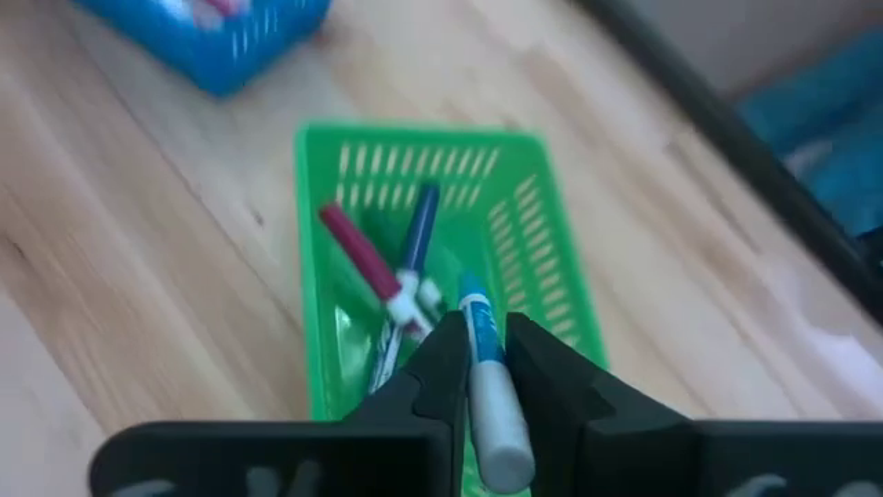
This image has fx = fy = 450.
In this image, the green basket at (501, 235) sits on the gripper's right.
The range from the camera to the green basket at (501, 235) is twenty-four centimetres.
